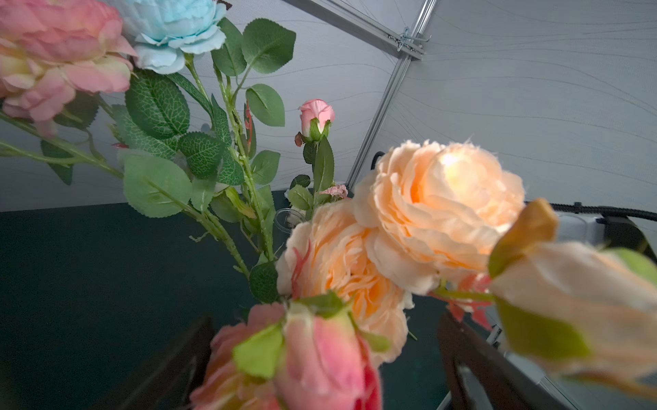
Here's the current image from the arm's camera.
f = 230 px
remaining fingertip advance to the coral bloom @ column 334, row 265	0.020 m.
